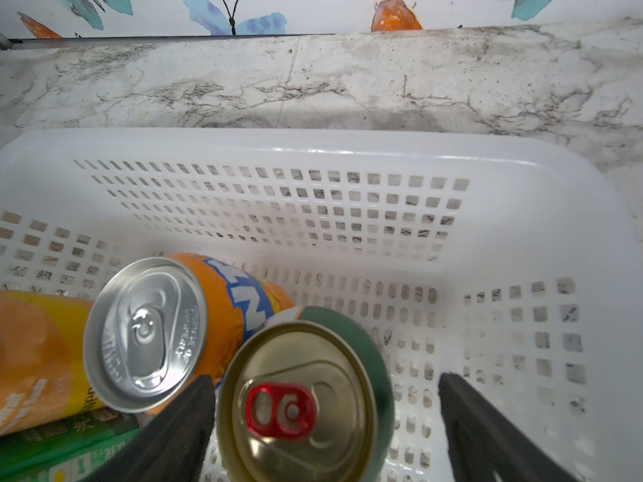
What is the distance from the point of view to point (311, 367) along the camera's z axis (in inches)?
3.50

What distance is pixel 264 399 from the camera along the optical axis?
3.42 inches

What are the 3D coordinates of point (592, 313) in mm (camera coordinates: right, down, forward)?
(98, 25, 98)

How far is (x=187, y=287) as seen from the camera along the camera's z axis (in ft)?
0.34

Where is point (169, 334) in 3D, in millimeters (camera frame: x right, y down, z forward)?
(-57, 33, 102)

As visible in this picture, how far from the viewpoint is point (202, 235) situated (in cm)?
23.1

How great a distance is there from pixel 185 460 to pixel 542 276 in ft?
0.51

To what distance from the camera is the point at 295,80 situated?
289 millimetres

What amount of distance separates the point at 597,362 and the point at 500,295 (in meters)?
0.06

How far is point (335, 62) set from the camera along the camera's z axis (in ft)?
0.94

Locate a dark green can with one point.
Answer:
(299, 401)

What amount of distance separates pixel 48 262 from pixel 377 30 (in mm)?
356

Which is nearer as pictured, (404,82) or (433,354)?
(433,354)

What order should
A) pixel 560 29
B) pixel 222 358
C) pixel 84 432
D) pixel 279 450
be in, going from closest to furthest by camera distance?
pixel 279 450
pixel 222 358
pixel 84 432
pixel 560 29

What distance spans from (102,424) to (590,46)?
18.58 inches

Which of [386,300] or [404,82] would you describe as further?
[404,82]

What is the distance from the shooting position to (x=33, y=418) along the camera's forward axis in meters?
0.13

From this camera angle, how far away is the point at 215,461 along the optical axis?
0.20m
